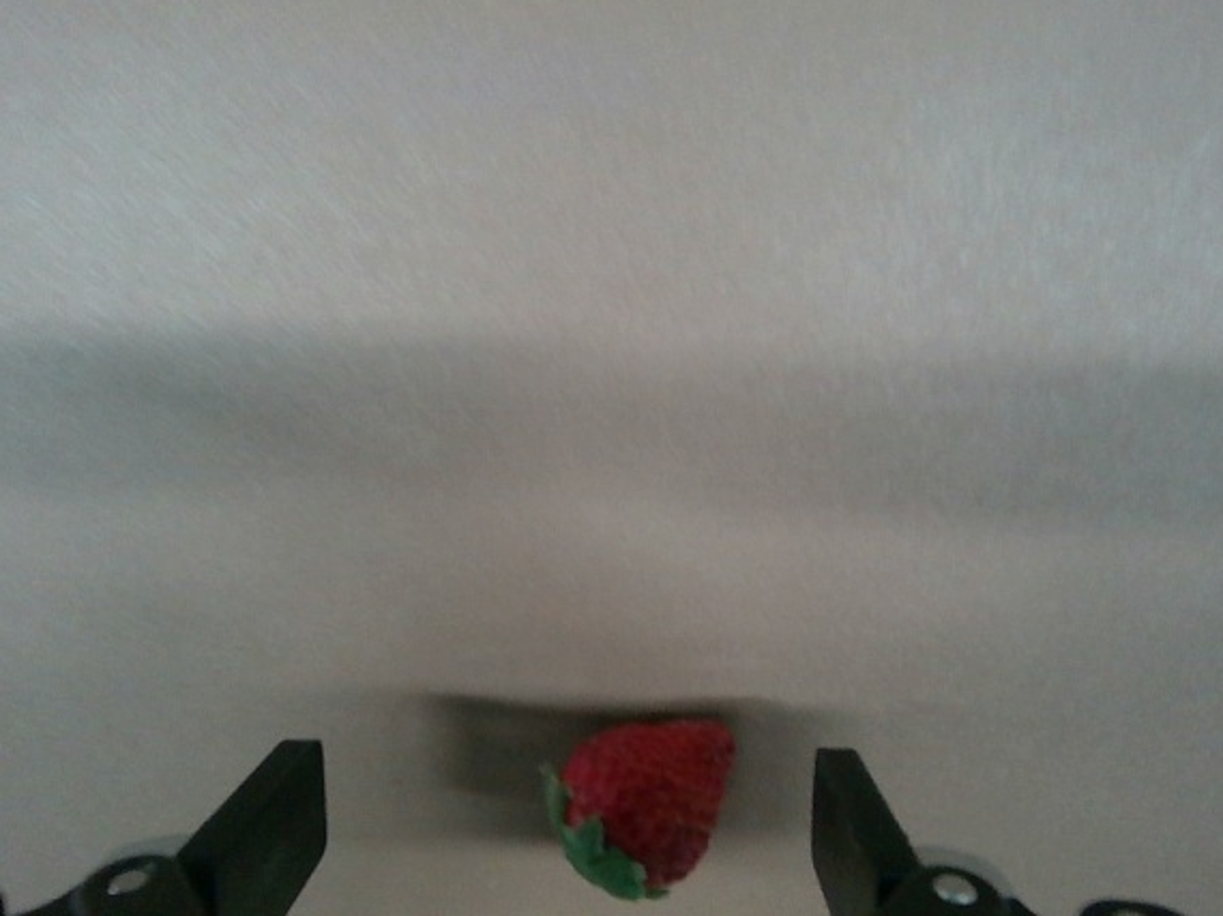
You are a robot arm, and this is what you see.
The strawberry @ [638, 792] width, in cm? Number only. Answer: 3.1
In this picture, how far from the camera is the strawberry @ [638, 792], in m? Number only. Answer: 0.149
